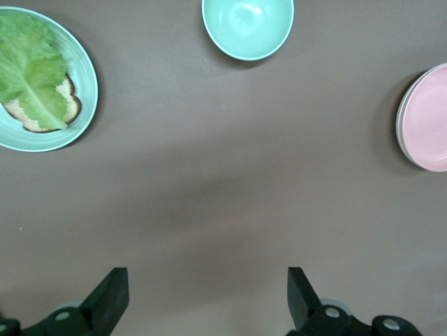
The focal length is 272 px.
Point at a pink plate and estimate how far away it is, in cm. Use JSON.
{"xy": [428, 119], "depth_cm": 51.4}
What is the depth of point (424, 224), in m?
0.58
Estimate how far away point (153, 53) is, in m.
0.43
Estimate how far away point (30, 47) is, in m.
0.37
